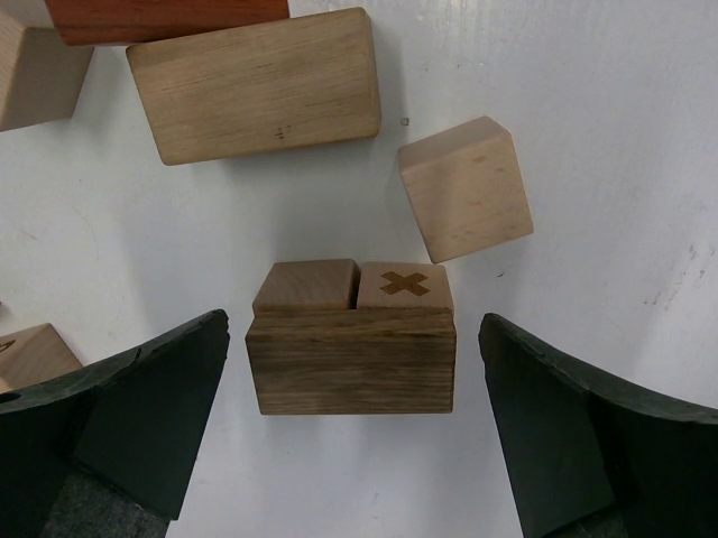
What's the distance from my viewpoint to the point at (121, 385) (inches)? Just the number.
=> 3.4
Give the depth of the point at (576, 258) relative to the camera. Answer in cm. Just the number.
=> 15.6
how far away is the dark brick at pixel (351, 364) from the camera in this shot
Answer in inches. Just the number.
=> 5.0
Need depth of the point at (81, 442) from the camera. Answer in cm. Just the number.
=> 7.5
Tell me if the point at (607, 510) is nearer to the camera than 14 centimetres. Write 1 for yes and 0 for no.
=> 1
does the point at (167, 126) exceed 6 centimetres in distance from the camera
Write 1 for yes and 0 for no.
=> 1
